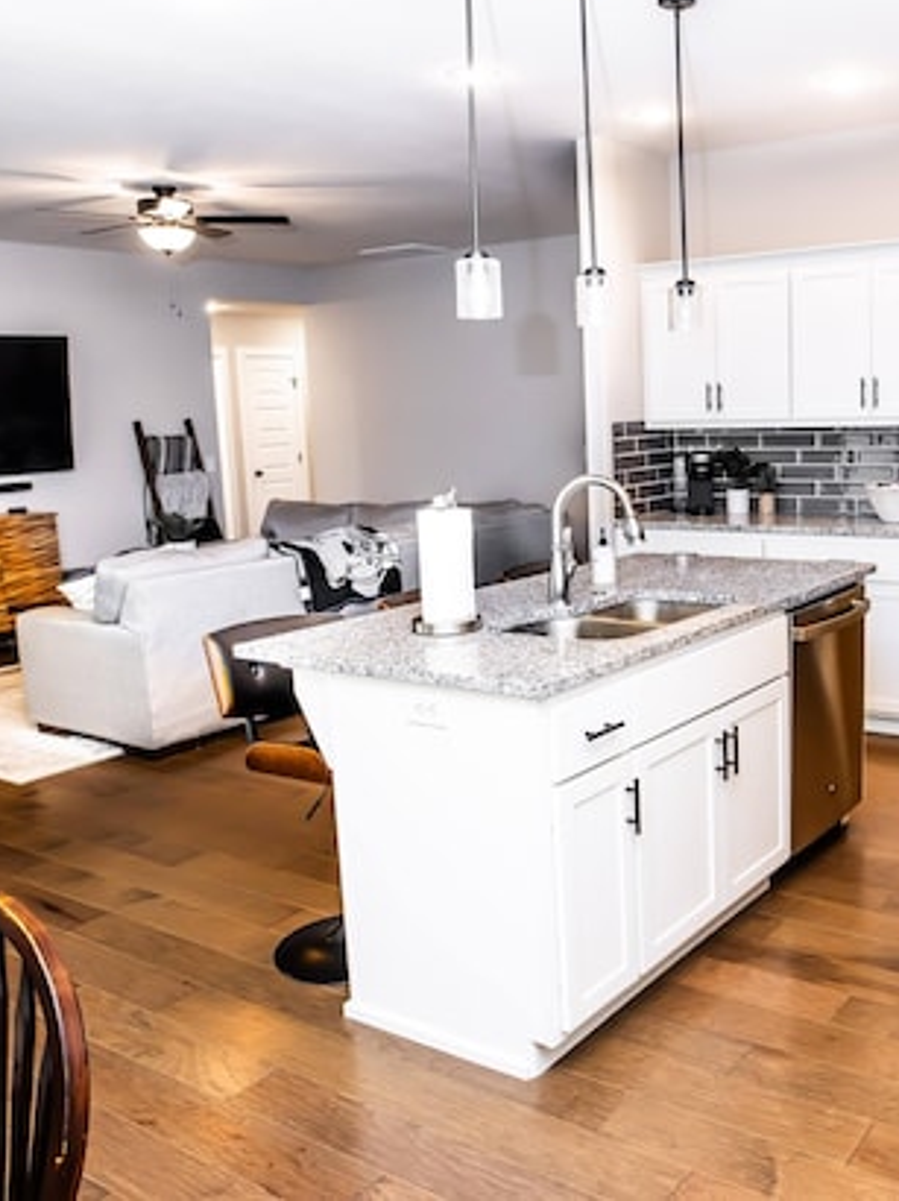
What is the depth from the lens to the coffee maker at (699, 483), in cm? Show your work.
Opposite edges: (699, 450), (700, 516)
True span across the line of sight ~ 30.3 cm
Span in the image = sqrt((700 - 699)**2 + (516 - 450)**2) = 66 px
Focal length ~ 1200 px
Depth = focal length * true span / span in the image = 1200 * 30.3 / 66 = 550.9 cm
